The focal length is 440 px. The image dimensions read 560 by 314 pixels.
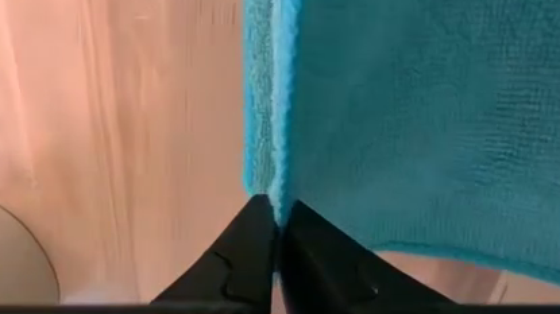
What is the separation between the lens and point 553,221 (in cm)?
12.7

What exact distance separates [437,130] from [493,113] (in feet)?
0.047

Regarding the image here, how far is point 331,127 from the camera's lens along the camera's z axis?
0.133m

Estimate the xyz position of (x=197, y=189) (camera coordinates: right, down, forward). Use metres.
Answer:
(-0.035, 0.013, 0.181)

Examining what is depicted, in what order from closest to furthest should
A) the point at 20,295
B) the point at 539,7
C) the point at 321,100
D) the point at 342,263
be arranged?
the point at 342,263, the point at 539,7, the point at 321,100, the point at 20,295

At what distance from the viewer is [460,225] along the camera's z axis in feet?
0.455

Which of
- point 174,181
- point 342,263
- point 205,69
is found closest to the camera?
point 342,263

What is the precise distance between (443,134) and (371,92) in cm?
2.3

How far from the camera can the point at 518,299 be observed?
145mm

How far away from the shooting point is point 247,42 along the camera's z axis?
142 millimetres

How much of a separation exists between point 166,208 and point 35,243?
0.109m

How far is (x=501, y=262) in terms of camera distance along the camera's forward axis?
140 mm

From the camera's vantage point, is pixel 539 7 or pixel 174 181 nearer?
pixel 539 7

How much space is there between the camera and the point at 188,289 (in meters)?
0.061

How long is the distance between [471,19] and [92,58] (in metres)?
0.139

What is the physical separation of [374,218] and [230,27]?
7.8cm

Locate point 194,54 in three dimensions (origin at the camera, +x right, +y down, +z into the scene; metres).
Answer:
(-0.031, -0.037, 0.153)

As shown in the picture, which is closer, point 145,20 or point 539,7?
point 539,7

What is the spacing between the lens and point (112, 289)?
0.239 meters

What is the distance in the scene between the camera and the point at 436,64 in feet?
0.392

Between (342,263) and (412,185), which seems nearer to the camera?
(342,263)

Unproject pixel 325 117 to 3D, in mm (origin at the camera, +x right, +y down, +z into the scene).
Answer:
(13, -12, 133)

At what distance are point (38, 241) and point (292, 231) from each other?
0.221 metres
